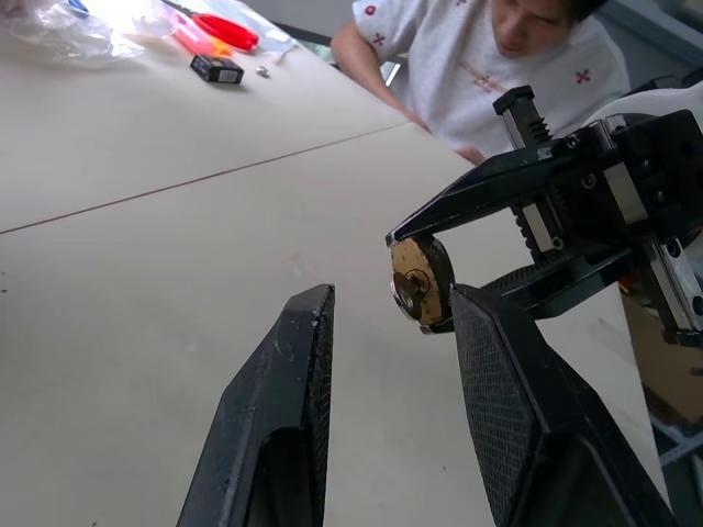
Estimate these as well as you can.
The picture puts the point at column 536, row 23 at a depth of 0.734 m.
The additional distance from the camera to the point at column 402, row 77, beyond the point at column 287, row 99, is 0.381 m.
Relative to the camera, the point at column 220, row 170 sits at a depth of 0.333 m.
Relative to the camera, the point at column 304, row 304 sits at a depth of 0.086 m.
